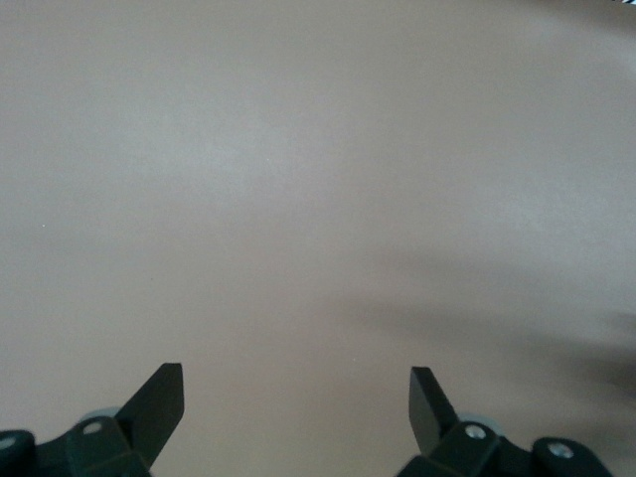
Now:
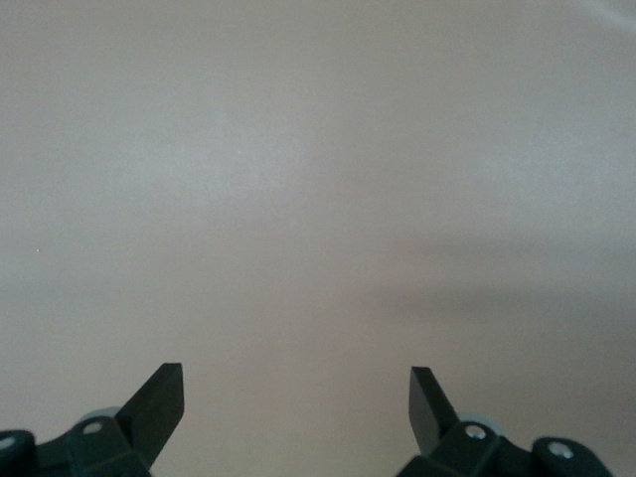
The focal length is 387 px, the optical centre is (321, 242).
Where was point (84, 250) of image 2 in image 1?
[92, 233]
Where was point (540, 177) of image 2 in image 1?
[561, 230]
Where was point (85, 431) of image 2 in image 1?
on the gripper
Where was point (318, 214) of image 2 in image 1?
[337, 233]
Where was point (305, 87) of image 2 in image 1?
[344, 105]
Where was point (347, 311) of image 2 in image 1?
[351, 334]
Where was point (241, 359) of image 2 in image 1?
[236, 367]
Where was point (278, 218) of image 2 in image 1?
[296, 231]
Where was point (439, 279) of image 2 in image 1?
[447, 316]
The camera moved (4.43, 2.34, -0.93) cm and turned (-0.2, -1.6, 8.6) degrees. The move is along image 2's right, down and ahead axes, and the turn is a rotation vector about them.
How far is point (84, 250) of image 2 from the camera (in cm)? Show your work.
Same point in image 1: (92, 233)
Lens distortion: small
Without the rotation = (92, 233) rotated by (0.2, 1.6, -8.6) degrees = (107, 265)
Parallax in x = 107 - 84 = 23 px
Pixels from centre = 107 - 321 = -214 px
Depth = (focal length * move right - pixels from centre * move ahead) / parallax = (387 * 4.43 - (-214) * (-0.93)) / 23 = (1714.41 - 199.02) / 23 = 1515.39 / 23 = 65.9 cm
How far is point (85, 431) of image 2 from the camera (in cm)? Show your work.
Same point in image 1: it moves with the camera, so can't triangulate
Estimated depth ≈ 10.7 cm
